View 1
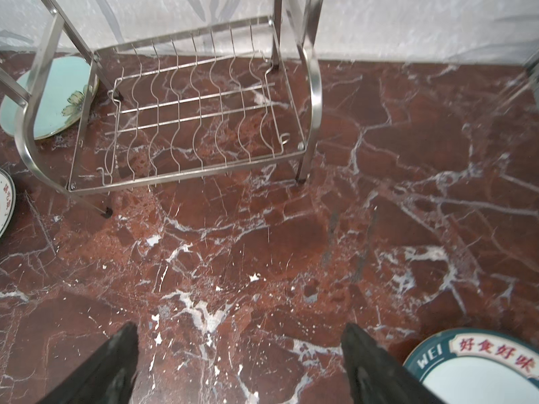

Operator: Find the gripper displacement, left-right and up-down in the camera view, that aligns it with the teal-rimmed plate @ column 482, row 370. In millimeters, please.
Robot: right: 264 millimeters, down: 170 millimeters
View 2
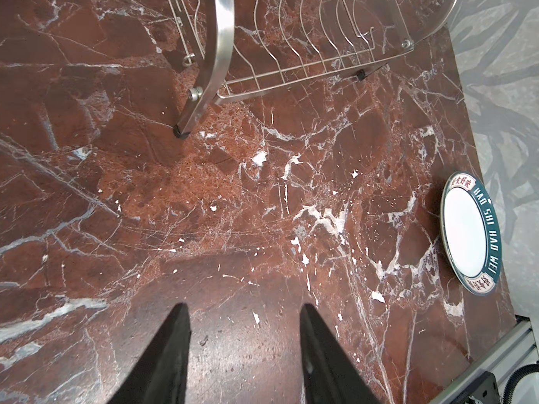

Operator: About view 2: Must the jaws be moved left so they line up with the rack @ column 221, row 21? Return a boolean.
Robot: true
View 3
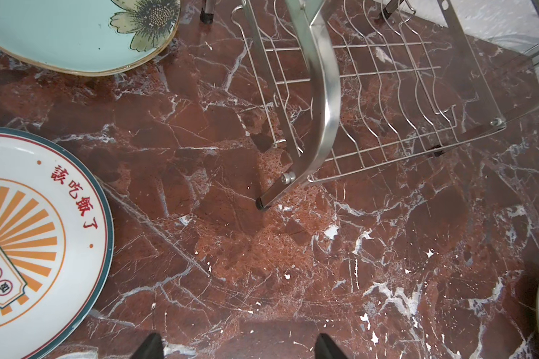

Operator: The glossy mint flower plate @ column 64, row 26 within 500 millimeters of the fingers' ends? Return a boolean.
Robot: true
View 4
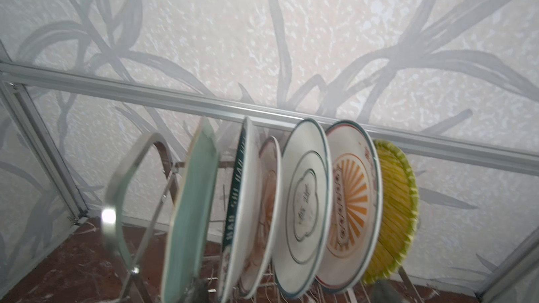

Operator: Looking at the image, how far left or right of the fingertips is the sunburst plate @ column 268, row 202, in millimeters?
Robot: left: 18 millimeters
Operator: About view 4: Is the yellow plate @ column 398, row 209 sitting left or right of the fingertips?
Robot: right
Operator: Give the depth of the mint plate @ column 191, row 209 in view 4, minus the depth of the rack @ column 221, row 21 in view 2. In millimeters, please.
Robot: 52 millimeters
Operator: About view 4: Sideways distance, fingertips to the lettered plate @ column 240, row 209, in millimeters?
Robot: left: 36 millimeters
